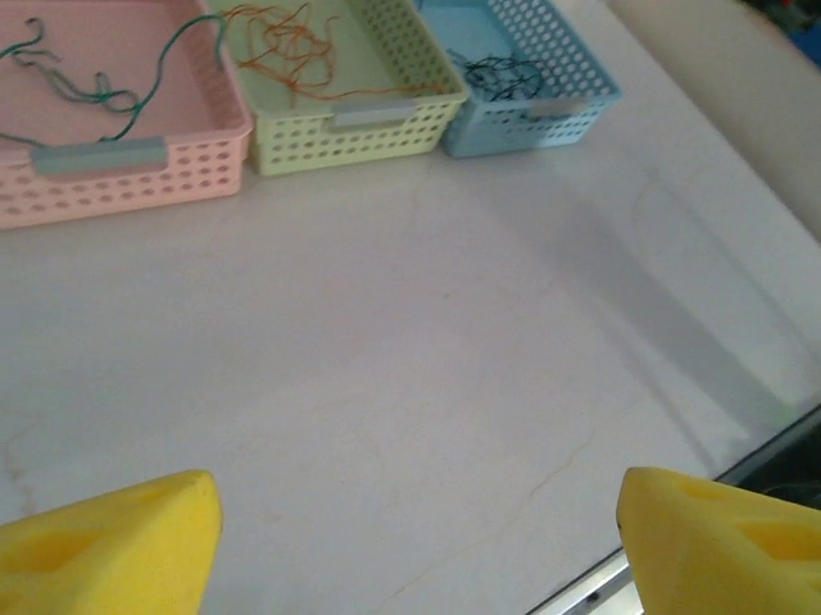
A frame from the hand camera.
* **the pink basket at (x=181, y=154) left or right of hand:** Left
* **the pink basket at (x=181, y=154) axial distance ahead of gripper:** 31.2 centimetres
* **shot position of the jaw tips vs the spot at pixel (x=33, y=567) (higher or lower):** Higher
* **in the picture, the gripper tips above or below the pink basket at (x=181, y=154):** Below
